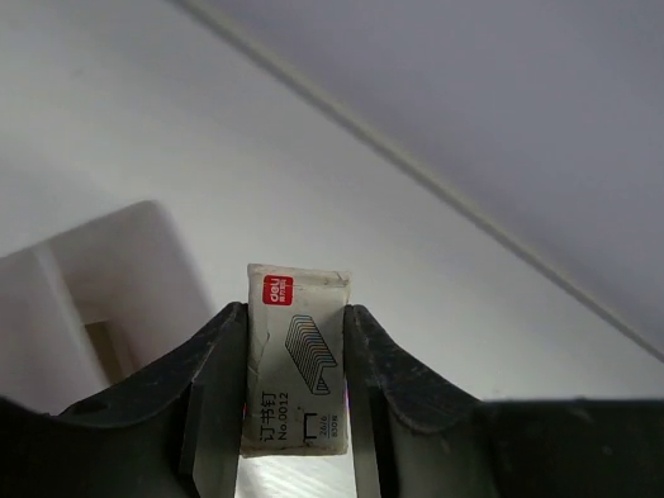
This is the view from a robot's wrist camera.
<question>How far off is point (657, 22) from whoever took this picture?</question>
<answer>43.4 centimeters</answer>
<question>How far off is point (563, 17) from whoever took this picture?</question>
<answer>44.7 centimeters</answer>
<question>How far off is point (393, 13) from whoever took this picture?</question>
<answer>47.7 centimeters</answer>
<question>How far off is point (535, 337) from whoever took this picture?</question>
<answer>57.6 centimeters</answer>
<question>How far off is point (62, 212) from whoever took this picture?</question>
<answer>32.8 centimeters</answer>
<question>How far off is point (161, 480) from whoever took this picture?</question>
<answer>6.7 centimeters</answer>
